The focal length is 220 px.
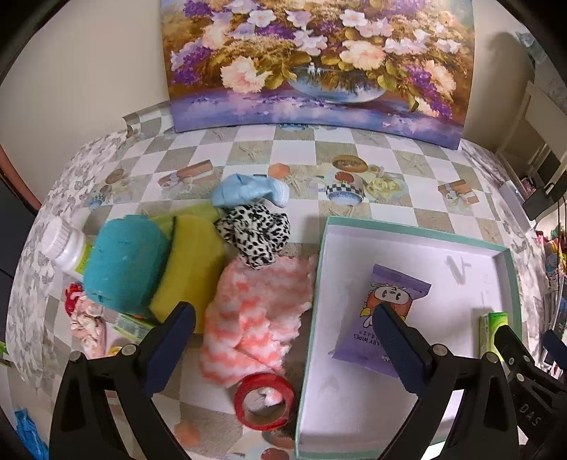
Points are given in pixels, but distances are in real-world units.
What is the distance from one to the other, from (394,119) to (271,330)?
0.392m

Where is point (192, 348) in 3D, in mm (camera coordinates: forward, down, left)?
(184, 104, 89)

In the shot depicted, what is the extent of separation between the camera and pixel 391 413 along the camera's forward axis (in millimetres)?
142

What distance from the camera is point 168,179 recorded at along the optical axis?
0.296 m

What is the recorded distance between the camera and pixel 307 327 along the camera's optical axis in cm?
19.3

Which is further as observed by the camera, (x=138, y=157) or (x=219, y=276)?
(x=138, y=157)

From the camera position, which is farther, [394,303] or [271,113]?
[271,113]

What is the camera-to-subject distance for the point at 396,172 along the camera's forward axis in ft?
0.928

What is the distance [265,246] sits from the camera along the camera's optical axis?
17.4cm

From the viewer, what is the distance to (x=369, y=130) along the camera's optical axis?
1.106 feet

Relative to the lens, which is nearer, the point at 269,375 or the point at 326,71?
the point at 269,375

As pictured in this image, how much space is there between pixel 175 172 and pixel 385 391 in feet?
1.305

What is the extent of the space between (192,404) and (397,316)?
0.199 meters

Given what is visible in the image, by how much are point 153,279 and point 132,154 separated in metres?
0.366

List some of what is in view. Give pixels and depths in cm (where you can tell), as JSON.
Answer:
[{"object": "floral rag", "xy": [85, 318]}, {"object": "flower painting", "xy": [319, 64], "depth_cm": 26.1}, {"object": "red tape roll", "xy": [264, 400], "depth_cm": 16.0}, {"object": "yellow sponge", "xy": [193, 264], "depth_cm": 15.7}, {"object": "light blue sock", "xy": [250, 191], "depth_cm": 18.3}, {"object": "teal sponge", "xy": [124, 262], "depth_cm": 13.6}]

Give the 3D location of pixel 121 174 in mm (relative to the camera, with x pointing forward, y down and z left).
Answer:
(319, -133, 310)

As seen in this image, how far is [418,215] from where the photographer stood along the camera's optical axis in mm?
247

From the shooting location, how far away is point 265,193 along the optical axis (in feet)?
0.612
